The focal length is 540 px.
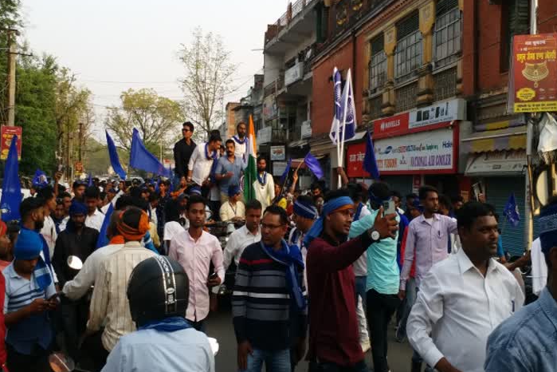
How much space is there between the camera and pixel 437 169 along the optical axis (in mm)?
15981

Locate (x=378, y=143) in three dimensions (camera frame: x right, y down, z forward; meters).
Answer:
(3.76, -1.60, 20.24)

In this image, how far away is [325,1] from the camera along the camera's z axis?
26831mm

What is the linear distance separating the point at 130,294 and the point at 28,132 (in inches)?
1369

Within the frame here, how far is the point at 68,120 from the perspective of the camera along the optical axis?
146ft

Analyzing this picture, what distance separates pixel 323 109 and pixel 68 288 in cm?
2373

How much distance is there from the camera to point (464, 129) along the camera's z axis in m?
14.9

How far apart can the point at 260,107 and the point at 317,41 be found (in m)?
15.5

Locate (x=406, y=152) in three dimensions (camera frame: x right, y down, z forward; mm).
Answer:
(4231, -1118, 17825)

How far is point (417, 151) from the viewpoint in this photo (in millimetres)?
17077

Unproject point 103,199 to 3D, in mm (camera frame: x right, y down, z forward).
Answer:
(-3916, 295, 12052)

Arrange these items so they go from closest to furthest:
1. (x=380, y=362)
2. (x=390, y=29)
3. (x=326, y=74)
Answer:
(x=380, y=362) < (x=390, y=29) < (x=326, y=74)

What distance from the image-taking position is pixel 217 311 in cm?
862

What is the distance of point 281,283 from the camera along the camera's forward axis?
4.09 m

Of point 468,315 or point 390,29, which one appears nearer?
point 468,315

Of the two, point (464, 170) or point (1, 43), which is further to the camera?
point (1, 43)

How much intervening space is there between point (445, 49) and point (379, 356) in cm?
1343

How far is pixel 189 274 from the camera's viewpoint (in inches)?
202

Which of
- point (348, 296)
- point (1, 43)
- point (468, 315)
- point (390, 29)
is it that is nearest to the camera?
point (468, 315)

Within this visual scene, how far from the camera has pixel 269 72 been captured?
38.2 m

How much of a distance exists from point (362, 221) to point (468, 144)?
39.1 ft

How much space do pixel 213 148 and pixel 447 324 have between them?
723cm
